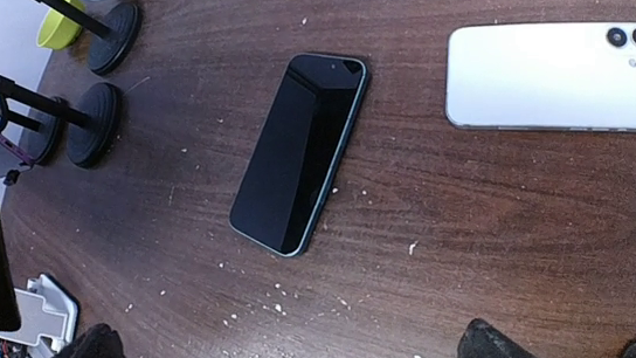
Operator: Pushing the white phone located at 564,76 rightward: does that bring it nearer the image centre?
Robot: No
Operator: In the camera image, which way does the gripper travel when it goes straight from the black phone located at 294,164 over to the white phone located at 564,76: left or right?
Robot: Right
